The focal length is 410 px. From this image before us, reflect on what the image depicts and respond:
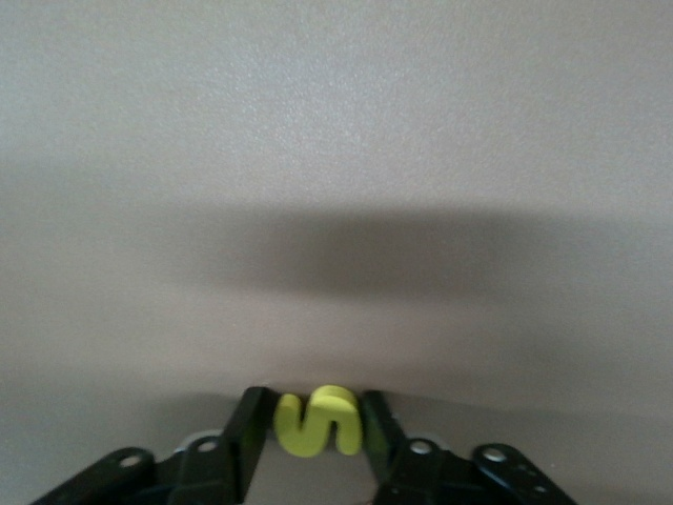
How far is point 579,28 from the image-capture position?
0.400ft

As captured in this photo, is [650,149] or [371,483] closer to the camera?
[650,149]

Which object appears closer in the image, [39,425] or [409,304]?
[409,304]

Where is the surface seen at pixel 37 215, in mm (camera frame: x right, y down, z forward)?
(-109, -15, 145)

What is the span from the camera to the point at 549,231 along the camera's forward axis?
0.134m

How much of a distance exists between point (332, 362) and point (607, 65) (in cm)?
13.1

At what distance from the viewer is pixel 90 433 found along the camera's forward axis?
162 mm

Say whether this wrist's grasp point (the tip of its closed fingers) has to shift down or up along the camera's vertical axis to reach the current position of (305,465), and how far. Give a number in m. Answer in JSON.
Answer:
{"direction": "down", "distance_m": 0.019}

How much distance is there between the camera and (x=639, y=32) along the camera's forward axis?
0.121 metres

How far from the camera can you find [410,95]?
12.9cm

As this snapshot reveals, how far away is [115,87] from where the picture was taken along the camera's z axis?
13.5 centimetres

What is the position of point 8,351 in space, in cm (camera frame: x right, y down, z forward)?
(-12.9, 3.7, 15.7)

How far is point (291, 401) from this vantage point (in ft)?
0.483

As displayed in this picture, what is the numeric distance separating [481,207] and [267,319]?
3.29 inches

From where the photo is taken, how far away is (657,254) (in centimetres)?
13.3

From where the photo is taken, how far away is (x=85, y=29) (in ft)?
0.432

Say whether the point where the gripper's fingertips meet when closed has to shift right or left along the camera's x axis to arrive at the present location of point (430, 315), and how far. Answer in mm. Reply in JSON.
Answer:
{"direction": "right", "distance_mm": 42}

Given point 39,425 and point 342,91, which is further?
point 39,425

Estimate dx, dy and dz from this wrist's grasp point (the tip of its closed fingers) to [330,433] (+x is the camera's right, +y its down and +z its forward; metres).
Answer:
(0.007, 0.005, -0.010)

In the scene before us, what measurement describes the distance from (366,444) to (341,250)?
7.0cm

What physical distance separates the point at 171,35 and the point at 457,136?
0.321 feet

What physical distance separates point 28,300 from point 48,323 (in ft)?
0.037

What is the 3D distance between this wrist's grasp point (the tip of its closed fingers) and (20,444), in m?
0.121

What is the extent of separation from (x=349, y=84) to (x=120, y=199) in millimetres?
88

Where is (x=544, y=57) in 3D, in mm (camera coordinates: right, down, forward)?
(63, -61, 124)
